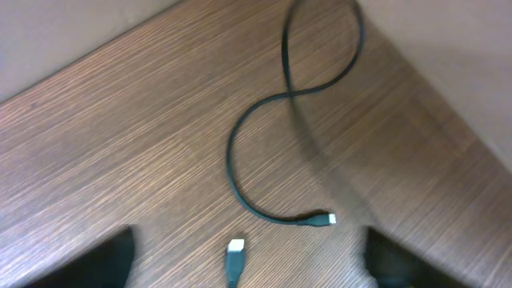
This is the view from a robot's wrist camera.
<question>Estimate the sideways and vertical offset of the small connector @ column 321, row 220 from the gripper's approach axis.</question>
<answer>Right by 76 mm and down by 131 mm.</answer>
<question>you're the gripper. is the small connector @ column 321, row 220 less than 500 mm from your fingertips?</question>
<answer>Yes.</answer>
